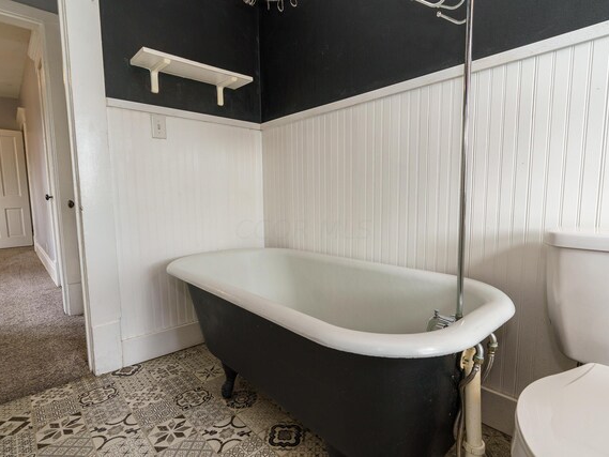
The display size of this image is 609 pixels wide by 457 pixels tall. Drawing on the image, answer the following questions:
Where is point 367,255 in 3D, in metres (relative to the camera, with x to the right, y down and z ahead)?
(0.32, 0.14, 1.61)

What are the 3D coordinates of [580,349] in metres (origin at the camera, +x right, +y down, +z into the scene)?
(0.76, 0.33, 0.88)

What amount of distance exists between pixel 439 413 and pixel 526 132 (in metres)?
0.95

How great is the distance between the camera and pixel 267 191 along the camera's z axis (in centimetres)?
218

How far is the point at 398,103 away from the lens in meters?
1.43

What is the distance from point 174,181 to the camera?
5.93 ft

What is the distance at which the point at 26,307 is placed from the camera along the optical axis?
8.21 ft

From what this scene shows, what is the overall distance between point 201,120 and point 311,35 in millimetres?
801

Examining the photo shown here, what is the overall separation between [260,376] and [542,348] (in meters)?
0.99

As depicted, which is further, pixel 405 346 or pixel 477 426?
pixel 477 426

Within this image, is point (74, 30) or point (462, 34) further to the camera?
point (74, 30)

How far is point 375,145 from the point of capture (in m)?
1.52

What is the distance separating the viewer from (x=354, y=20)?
158 cm

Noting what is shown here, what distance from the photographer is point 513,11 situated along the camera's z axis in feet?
3.60

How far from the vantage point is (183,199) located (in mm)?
1847

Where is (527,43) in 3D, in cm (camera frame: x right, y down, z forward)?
(75, -62, 107)

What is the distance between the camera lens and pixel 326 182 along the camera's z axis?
1.78 m

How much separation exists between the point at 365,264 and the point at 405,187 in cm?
39

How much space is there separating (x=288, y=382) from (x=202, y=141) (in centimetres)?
147

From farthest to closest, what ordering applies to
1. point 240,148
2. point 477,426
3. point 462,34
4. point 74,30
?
point 240,148 → point 74,30 → point 462,34 → point 477,426

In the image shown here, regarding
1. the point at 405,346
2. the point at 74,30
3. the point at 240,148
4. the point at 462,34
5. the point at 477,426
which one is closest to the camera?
the point at 405,346

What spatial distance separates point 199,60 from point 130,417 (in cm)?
185

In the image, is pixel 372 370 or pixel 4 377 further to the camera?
pixel 4 377
